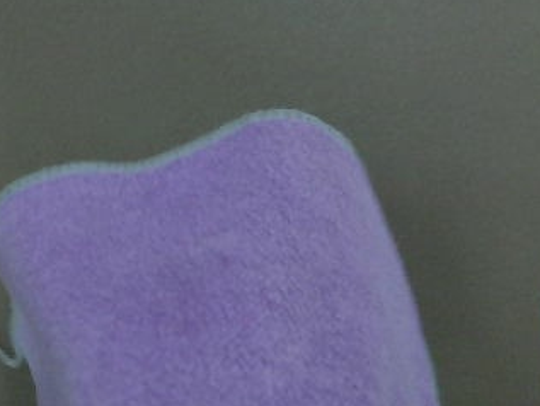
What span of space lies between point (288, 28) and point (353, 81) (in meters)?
0.030

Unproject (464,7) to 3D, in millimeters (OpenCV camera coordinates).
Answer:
(69, -70, 292)

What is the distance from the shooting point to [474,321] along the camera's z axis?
28.6 cm

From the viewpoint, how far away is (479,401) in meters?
0.285

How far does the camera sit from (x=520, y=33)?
0.960ft

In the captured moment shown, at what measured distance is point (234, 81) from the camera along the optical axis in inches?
11.26

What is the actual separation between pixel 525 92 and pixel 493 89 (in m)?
0.011

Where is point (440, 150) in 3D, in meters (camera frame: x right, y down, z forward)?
(0.060, -0.019, 0.289)

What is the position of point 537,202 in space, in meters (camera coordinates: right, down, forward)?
(0.093, 0.000, 0.290)

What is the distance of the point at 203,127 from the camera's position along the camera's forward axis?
0.285 m

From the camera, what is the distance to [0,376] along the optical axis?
0.904 feet

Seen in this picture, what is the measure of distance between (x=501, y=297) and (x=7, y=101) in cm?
19.0

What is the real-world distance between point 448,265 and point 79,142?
0.139 m

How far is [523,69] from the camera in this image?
0.292 meters

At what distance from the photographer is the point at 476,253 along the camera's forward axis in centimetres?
28.8

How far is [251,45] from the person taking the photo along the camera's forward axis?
0.942ft

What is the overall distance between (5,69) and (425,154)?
0.509 feet

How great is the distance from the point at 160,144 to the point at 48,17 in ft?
0.206
